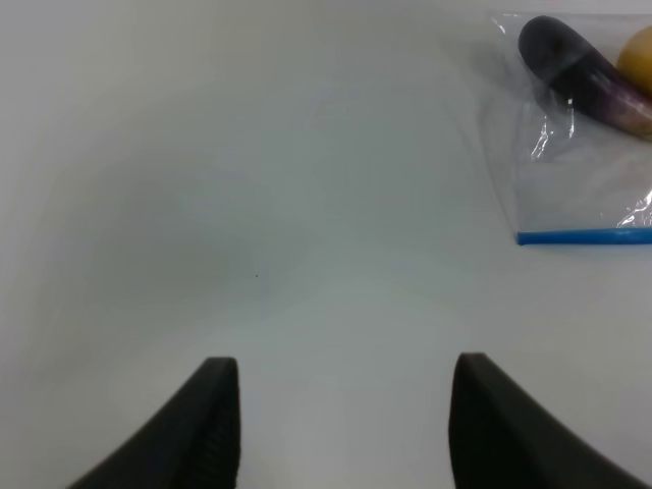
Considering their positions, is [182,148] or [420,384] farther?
[182,148]

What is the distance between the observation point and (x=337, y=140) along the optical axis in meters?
0.533

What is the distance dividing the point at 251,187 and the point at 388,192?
111 millimetres

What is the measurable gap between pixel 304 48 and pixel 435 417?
37.3cm

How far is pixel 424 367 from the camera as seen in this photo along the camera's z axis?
41.1 cm

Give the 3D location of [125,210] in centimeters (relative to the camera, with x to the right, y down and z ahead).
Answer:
(-15.3, -2.4, 47.9)

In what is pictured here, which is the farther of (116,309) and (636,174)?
(636,174)

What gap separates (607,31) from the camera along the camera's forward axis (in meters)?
0.637

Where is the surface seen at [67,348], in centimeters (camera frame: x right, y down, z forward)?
(-16.7, 7.0, 40.7)

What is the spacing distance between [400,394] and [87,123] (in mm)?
345

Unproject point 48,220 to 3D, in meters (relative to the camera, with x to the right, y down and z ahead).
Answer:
(-0.208, -0.015, 0.470)

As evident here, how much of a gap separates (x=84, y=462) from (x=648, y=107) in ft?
1.685

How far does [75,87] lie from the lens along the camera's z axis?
55.5cm

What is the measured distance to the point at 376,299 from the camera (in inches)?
17.38

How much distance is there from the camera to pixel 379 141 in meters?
0.535

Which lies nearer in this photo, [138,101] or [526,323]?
[526,323]

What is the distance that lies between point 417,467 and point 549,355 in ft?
0.408

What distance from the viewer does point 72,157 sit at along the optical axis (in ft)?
1.667

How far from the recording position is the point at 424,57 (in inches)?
23.76

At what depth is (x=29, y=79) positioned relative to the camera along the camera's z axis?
0.559 meters

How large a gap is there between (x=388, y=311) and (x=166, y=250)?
169 millimetres
